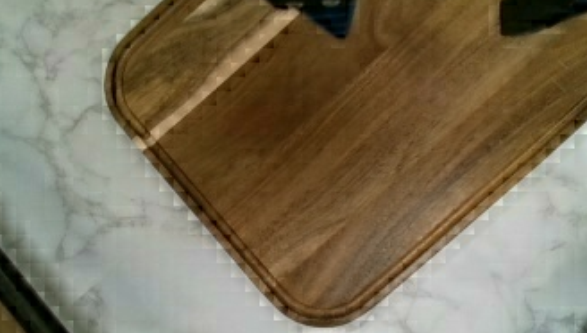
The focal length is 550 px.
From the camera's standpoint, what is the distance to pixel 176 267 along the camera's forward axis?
47.6 cm

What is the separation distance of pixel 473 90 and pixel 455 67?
0.079ft

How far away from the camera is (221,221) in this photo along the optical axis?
46.4cm

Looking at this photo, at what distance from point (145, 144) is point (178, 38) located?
0.096 meters

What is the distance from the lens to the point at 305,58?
0.467 metres

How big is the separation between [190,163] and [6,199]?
0.561 ft

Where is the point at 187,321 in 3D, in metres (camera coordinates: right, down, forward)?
(-0.090, 0.131, 0.471)

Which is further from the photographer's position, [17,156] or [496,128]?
[17,156]

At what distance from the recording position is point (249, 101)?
470 millimetres

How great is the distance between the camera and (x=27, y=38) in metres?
0.511

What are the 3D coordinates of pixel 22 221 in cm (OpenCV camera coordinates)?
(-23.7, 4.8, 49.6)

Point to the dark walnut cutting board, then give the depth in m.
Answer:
(378,142), 0.451 m

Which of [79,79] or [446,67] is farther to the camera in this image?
[79,79]

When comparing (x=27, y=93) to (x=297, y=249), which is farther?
(x=27, y=93)

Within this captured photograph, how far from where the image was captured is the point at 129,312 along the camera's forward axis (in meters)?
0.477

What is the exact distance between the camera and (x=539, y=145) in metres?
0.436

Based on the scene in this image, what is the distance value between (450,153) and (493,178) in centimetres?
3.9

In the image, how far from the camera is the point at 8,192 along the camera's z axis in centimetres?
50.0
